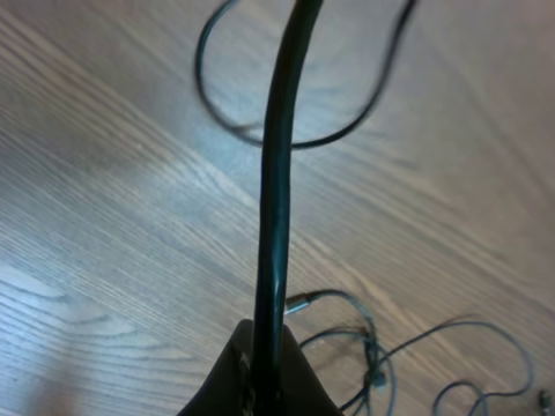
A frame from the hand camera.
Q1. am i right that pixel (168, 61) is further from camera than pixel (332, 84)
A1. No.

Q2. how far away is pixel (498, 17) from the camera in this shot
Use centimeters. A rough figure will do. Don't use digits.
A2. Thirty-six centimetres.

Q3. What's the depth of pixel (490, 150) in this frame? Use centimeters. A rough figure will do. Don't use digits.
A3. Forty centimetres.

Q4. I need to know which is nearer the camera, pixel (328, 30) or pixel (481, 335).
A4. Pixel (328, 30).

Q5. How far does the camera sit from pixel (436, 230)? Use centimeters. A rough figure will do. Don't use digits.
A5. Forty-one centimetres.

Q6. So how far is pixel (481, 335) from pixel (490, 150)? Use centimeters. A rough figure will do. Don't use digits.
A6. Twenty-four centimetres.

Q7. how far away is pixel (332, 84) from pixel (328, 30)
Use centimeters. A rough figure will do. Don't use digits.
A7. Four centimetres.

